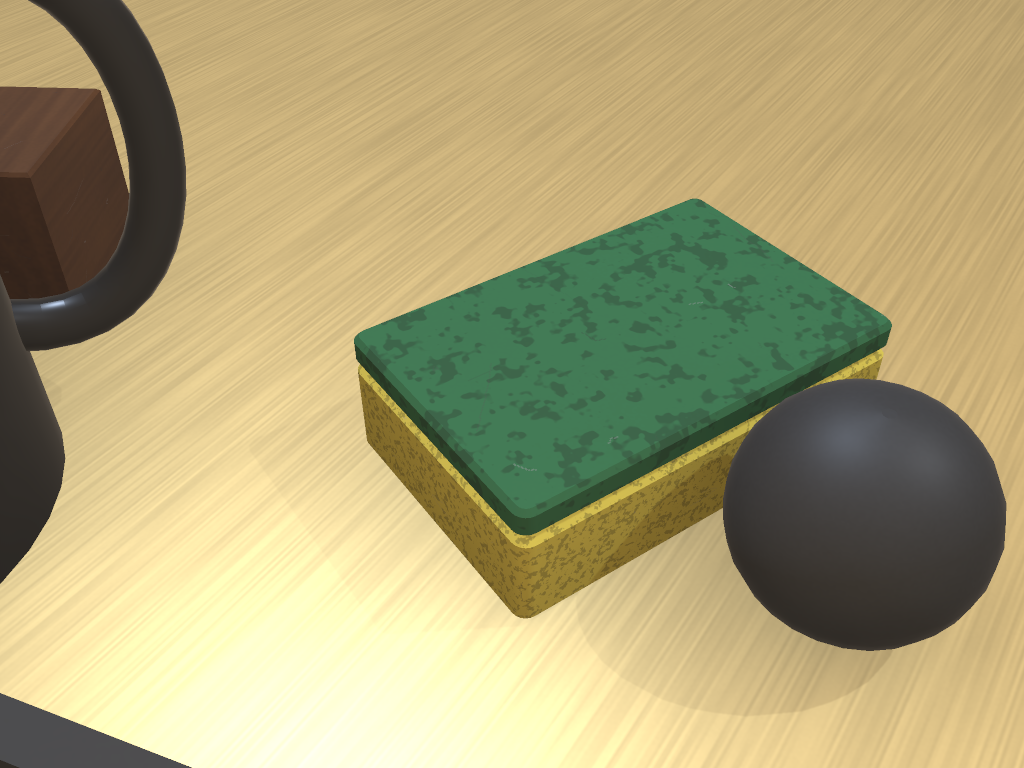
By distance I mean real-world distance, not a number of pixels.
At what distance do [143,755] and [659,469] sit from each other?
0.367 feet

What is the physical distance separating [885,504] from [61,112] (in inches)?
7.56

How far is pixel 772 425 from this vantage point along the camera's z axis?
16.5 centimetres

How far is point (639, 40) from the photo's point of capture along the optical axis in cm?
36.1

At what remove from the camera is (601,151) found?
11.95 inches

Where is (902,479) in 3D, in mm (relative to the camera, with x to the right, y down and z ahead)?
(55, 13, 150)

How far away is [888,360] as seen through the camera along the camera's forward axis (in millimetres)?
232

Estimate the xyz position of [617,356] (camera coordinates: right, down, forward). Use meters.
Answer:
(0.019, -0.005, 0.190)

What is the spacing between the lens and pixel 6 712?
0.273ft

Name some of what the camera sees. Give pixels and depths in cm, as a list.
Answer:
- sponge (601,392): 18.2 cm

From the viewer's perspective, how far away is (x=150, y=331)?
0.792ft

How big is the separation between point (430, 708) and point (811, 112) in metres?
0.228

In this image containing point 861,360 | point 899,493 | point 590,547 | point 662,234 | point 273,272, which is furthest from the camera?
point 273,272

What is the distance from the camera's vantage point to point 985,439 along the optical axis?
0.700 feet

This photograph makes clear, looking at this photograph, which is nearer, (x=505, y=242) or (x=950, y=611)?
(x=950, y=611)

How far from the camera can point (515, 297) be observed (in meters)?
0.203

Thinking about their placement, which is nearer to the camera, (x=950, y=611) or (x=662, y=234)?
(x=950, y=611)

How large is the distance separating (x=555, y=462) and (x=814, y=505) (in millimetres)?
41
